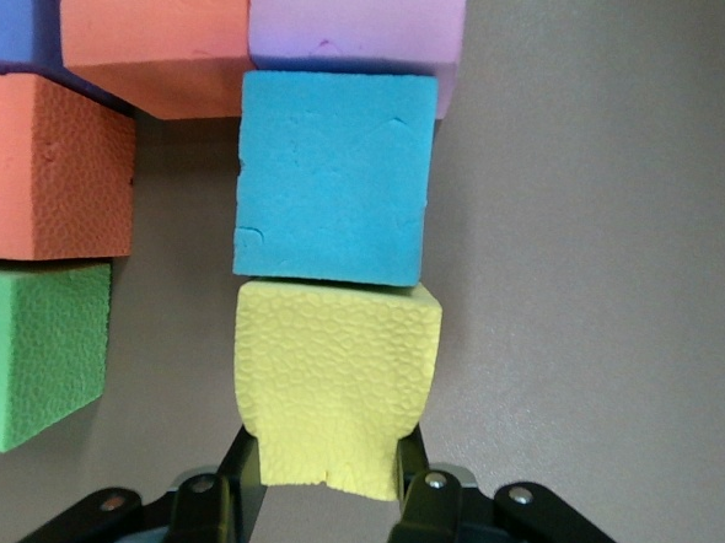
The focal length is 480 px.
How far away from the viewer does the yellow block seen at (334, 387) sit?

0.134 metres.

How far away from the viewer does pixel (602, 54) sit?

0.188 metres.

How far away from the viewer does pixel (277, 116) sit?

0.141 metres.

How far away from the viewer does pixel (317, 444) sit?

0.137 metres.

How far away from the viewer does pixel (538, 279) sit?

0.194 metres.

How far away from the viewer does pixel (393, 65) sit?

0.138 metres.

